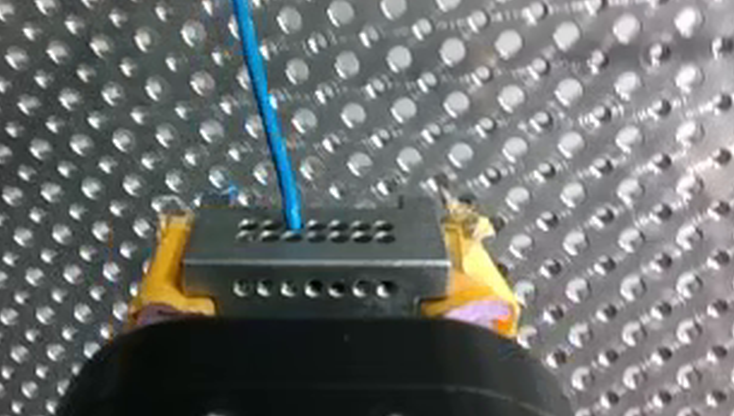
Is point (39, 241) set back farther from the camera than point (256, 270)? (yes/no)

yes

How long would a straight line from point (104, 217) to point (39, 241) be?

36 mm

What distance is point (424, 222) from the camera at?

126 mm

